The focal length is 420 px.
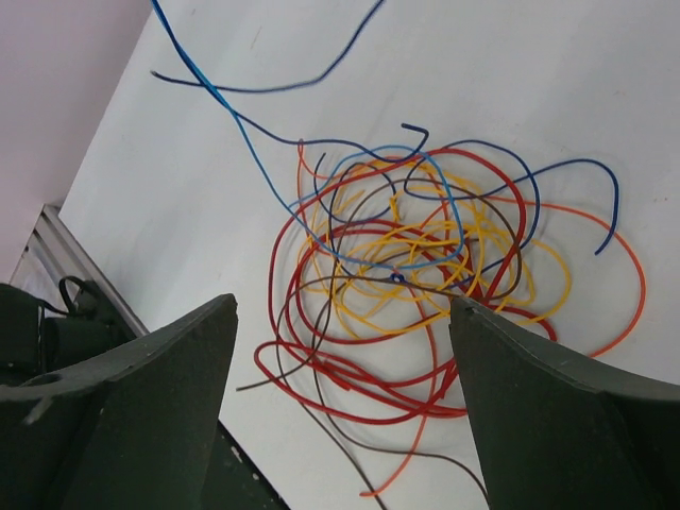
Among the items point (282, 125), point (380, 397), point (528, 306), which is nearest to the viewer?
point (528, 306)

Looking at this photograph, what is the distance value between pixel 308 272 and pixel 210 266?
116mm

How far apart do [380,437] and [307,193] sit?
0.626 feet

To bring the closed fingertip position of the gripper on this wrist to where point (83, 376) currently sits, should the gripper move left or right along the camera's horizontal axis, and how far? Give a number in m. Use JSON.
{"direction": "left", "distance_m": 0.048}

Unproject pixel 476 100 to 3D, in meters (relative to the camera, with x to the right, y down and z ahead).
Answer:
(0.088, -0.105, 0.276)

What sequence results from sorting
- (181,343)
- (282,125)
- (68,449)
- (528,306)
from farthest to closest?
(282,125)
(528,306)
(181,343)
(68,449)

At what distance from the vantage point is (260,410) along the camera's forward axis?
0.32m

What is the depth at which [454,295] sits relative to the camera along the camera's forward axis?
0.829 ft

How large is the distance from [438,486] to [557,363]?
0.19 metres

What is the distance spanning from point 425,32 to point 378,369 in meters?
0.25

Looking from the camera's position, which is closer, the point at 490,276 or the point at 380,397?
the point at 490,276

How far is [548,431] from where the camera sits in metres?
0.08

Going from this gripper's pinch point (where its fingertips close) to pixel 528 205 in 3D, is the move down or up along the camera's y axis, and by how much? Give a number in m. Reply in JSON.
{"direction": "up", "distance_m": 0.048}

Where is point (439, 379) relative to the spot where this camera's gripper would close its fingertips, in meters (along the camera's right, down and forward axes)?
(0.059, 0.057, 0.102)

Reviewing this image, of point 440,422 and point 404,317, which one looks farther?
point 404,317

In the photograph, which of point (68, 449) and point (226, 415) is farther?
point (226, 415)

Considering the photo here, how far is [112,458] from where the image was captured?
2.79 inches

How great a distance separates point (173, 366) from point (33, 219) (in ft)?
2.20

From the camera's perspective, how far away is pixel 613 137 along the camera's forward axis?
0.23 m

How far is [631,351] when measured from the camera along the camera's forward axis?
20.4cm

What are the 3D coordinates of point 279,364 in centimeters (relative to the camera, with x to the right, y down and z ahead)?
(-5.0, 8.2, 32.0)

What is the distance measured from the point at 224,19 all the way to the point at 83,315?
0.37m

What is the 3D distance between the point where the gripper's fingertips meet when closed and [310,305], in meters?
0.17

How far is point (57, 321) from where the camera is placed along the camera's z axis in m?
0.40

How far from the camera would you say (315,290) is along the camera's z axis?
0.31m

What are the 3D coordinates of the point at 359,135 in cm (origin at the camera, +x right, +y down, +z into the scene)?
(1.2, -9.5, 32.3)

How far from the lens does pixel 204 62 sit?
0.46 m
